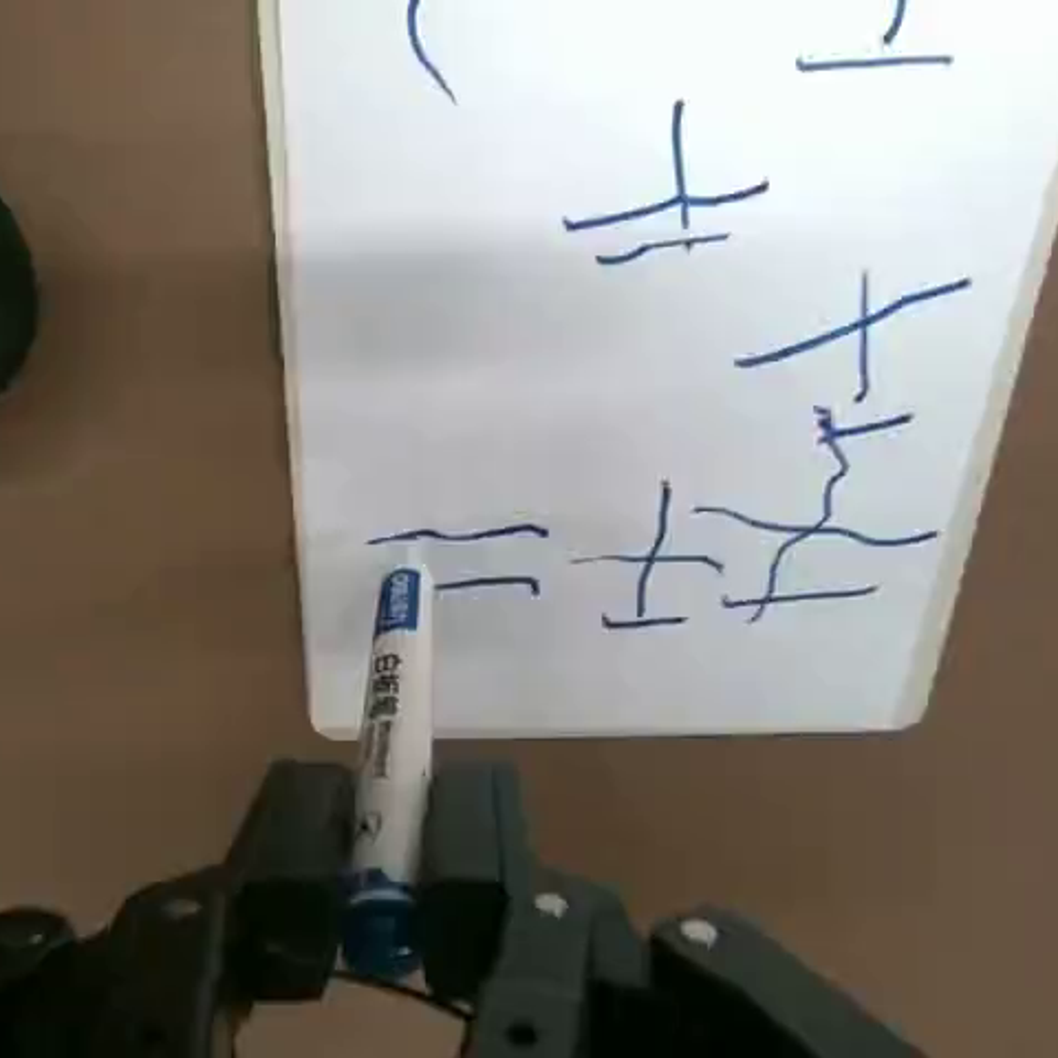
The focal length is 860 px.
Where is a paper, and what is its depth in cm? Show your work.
Position in the image: (660, 285)
Endpoints: (287, 368), (1015, 368)
Apparent size = 1015 - 287 = 728 px
Physical size ~ 21.9 cm
Distance from the camera = focal length * physical size / apparent size = 860 * 21.9 / 728 = 25.9 cm
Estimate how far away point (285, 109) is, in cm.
22.3
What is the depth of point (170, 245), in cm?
23.8
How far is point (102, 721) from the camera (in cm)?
30.2
